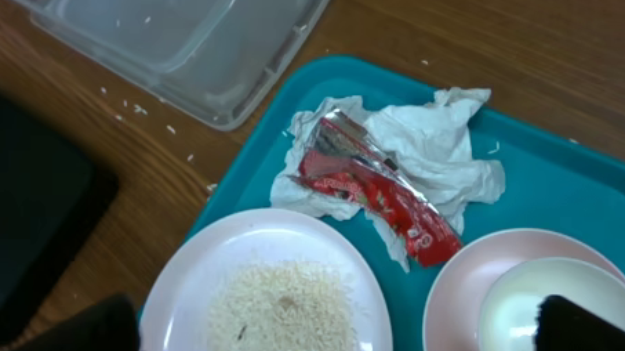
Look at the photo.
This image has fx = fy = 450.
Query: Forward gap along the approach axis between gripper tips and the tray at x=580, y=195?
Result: 7.6 in
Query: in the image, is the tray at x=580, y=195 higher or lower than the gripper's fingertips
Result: higher
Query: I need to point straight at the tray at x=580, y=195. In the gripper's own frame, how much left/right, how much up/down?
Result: 6.5 in right, 3.1 in down
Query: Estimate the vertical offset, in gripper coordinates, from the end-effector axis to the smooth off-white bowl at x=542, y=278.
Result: 3.7 in down
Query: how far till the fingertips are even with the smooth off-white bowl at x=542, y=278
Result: 5.0 in
